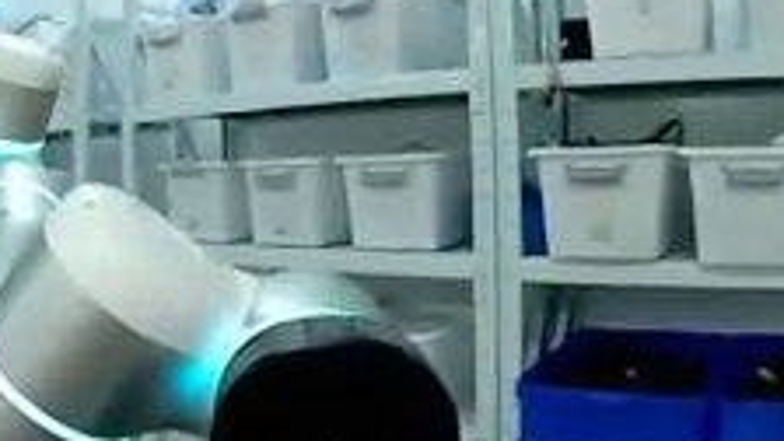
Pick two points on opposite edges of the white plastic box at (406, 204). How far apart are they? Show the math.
Real span ≈ 22.5 cm
Edge pixels: (403, 156), (410, 250)
Span in the image = √((410 − 403)² + (250 − 156)²) = 94 px
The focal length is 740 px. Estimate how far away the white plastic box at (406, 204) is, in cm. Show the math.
Distance from the camera = focal length × real span ÷ span in the image = 740 × 22.5 ÷ 94 = 177.1 cm
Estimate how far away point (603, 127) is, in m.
1.93
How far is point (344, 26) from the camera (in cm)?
178.3
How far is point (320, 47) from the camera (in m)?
1.91
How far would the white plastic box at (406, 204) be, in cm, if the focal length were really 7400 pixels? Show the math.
Distance from the camera = focal length × real span ÷ span in the image = 7400 × 22.5 ÷ 94 = 1771.3 cm
